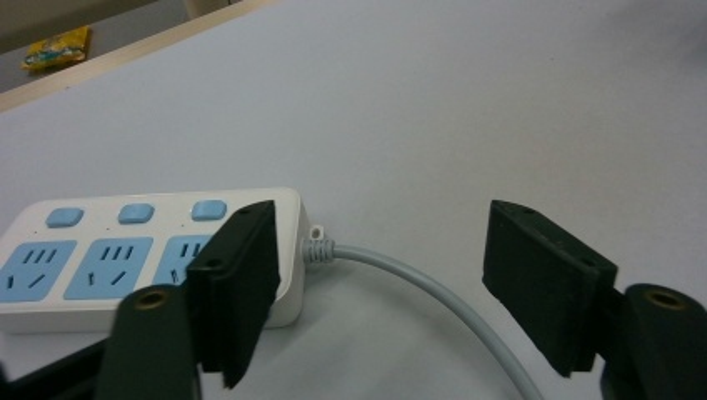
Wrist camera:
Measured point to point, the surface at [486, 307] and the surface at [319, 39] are 32 centimeters apart.
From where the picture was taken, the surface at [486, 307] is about 18 centimeters away.
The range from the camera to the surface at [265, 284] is 9 centimeters.
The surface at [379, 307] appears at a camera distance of 19 centimeters.
